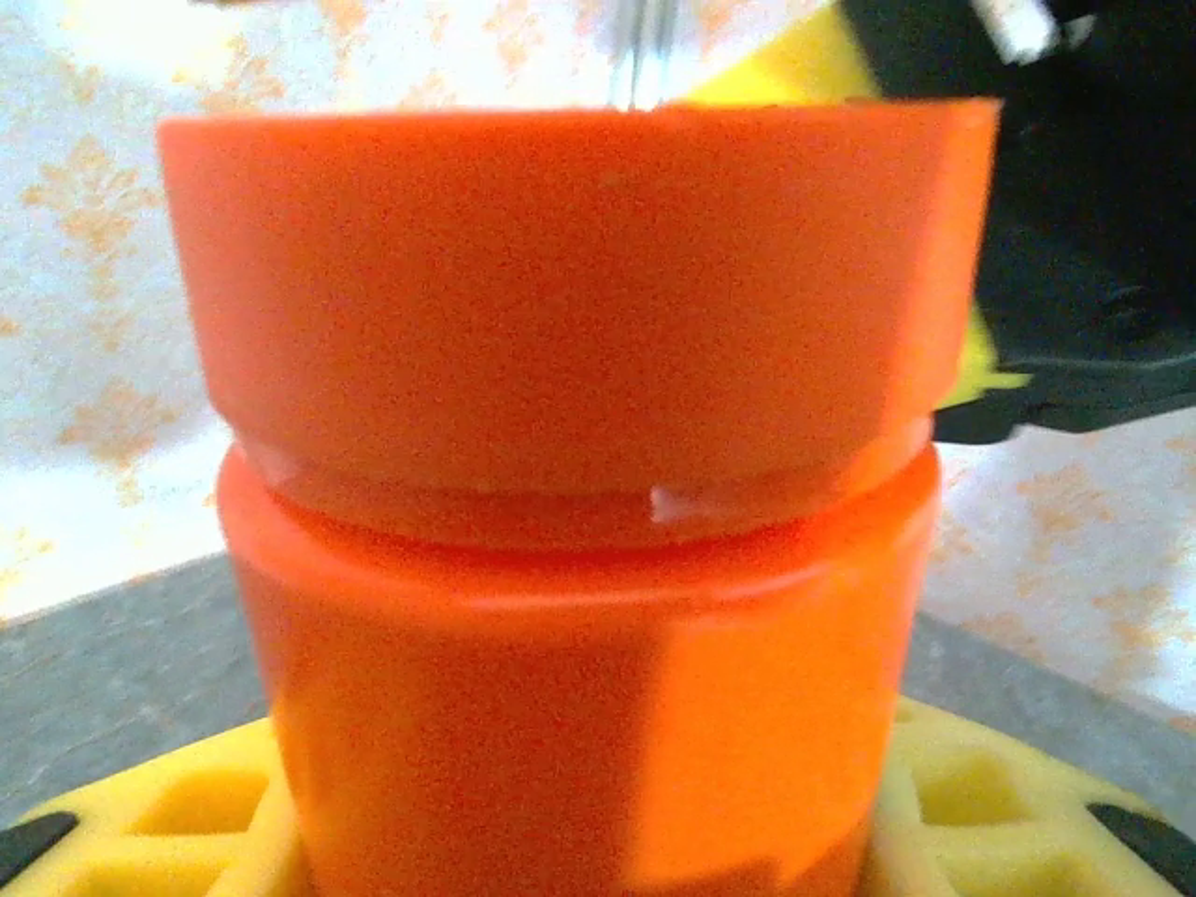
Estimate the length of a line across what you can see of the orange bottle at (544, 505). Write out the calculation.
True size ~ 5.3 cm
Opposite edges: (221, 512), (934, 498)
Size in the image = sqrt((934 - 221)**2 + (512 - 498)**2) = 713 px
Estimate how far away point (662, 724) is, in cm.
4.8
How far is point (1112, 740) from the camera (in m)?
0.436
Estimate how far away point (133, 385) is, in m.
0.413
